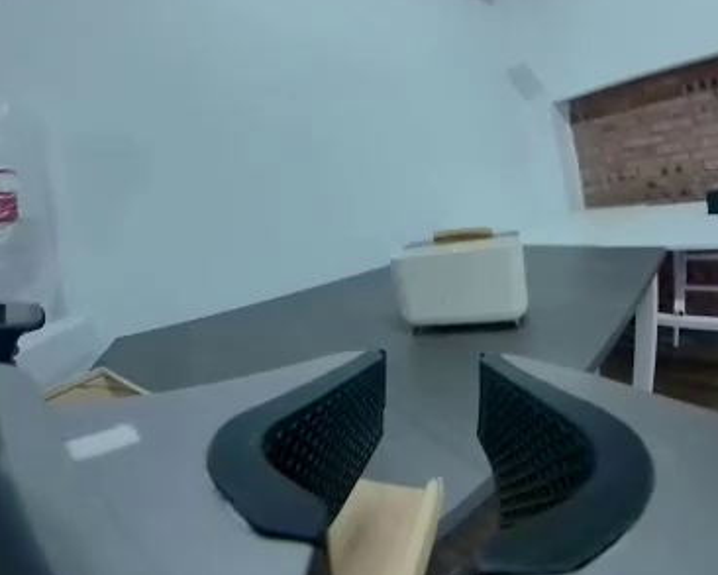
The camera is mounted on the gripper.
What's the depth of the cream divided tray at (461, 281) in this frame?
around 0.40 metres
What's the depth of the surface at (287, 356) in this frame?
around 0.50 metres
What's the depth of the surface at (263, 316) in this frame?
around 0.73 metres
What's the depth of the surface at (381, 134) in this frame?
around 0.96 metres
What's the depth of the surface at (544, 32) in this frame?
around 1.02 metres
What's the depth of the surface at (434, 261) in this frame?
around 0.41 metres
Relative to the camera, is the surface at (379, 175) nearer than the surface at (181, 377)?
no
